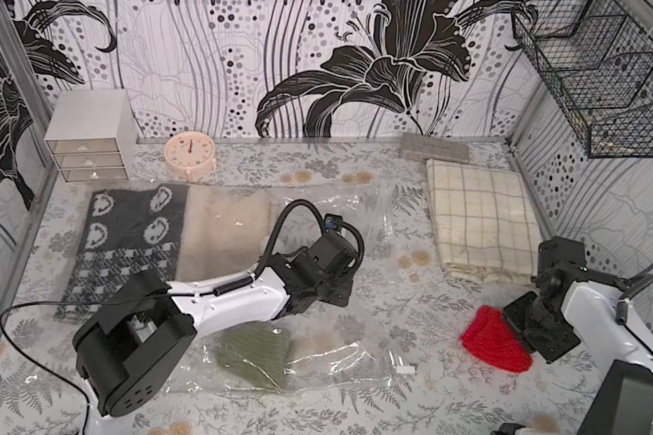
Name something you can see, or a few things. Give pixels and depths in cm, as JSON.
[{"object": "cream checked folded cloth", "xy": [483, 215], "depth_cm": 102.3}, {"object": "grey flat sponge block", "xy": [414, 145], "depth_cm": 118.0}, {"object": "peach round alarm clock", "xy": [189, 155], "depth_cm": 117.0}, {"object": "beige fluffy scarf", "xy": [226, 230], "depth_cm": 101.1}, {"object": "green knitted cloth", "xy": [258, 353], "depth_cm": 84.1}, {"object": "white mini drawer unit", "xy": [91, 135], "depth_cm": 105.7}]
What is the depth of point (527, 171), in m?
1.229
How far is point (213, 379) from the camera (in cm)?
85.6
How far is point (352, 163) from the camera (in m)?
1.192
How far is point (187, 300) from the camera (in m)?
0.520
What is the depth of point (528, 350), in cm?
77.5
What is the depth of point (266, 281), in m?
0.621
